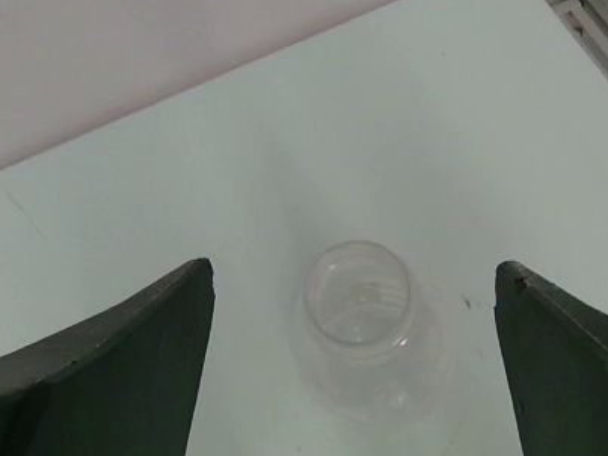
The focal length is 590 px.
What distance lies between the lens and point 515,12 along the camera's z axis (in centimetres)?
43.3

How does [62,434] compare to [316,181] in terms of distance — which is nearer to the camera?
[62,434]

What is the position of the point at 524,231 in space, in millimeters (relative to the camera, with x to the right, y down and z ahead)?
(143, 2, 372)

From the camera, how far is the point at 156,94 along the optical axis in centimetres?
44.5

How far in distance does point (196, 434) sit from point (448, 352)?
158 mm

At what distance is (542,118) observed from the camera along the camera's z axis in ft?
1.308

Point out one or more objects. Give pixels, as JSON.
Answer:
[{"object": "small slim clear bottle", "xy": [364, 332]}]

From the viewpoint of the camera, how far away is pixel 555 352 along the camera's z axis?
101 millimetres

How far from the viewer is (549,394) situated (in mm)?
106

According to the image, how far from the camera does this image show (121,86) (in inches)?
16.74

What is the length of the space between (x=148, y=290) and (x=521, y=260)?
0.967ft

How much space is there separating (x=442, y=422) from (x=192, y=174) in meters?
0.233

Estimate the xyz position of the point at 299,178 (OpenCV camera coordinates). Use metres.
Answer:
(-0.002, -0.034, 0.408)

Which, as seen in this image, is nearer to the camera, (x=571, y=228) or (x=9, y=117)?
(x=571, y=228)

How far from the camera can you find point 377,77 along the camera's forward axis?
0.428 meters

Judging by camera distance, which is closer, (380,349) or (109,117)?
(380,349)

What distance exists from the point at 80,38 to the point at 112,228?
12.5cm

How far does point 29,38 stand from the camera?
0.362 meters
